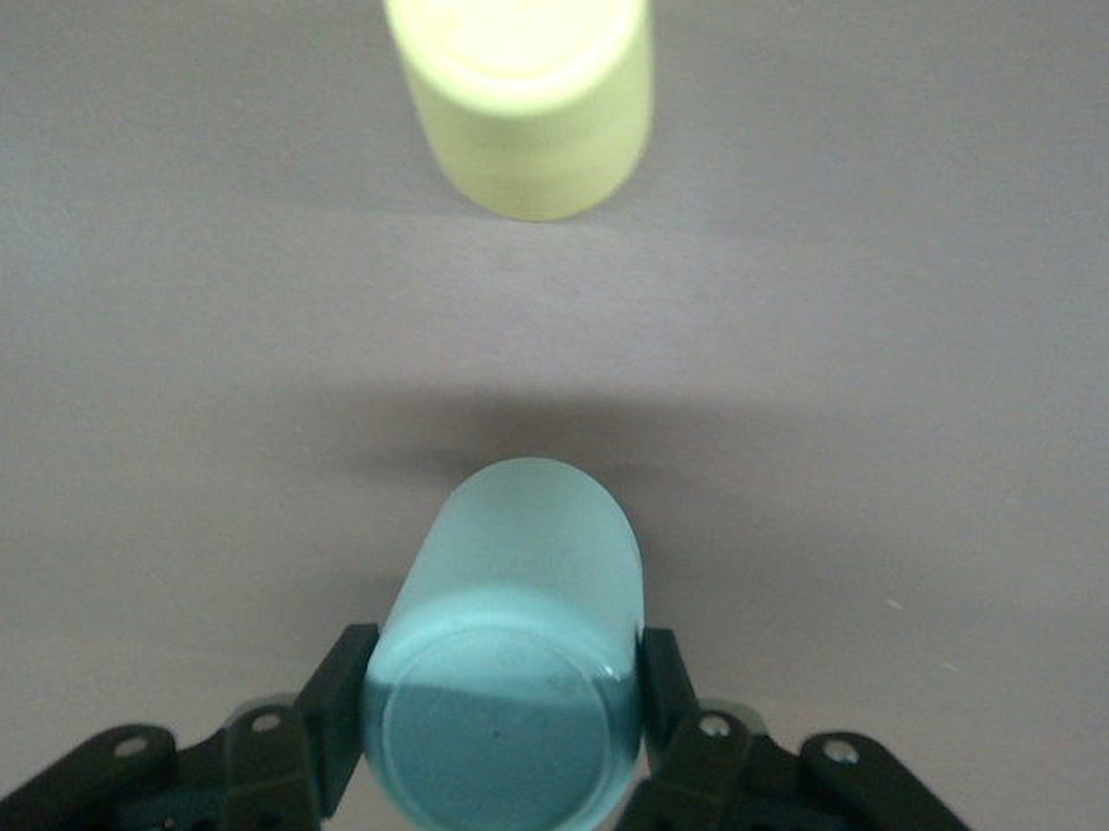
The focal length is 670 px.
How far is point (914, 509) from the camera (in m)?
0.235
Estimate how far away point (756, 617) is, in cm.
24.1
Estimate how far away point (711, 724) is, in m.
0.113
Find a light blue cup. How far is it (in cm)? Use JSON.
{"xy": [503, 702], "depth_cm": 12.7}
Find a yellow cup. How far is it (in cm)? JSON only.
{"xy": [532, 90], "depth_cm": 14.4}
